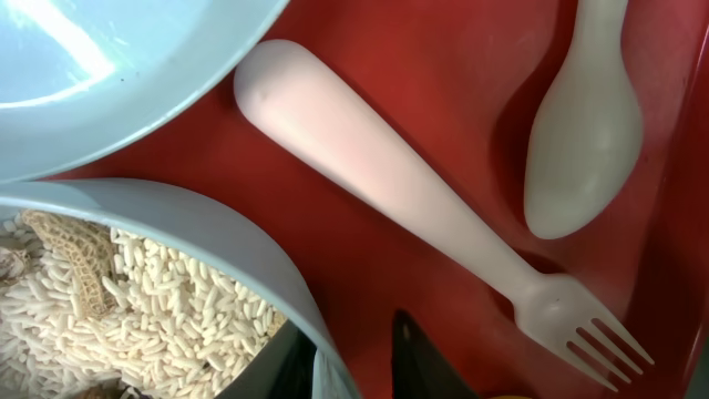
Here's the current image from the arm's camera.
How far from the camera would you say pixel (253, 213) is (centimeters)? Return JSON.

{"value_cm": 9.9}

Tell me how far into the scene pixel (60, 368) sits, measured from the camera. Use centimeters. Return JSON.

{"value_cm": 10.8}

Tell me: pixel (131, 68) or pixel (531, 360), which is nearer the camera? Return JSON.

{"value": "pixel (131, 68)"}

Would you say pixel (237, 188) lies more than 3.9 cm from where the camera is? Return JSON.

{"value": true}

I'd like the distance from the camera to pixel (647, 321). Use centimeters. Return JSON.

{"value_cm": 12.6}

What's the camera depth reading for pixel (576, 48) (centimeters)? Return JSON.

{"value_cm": 9.2}

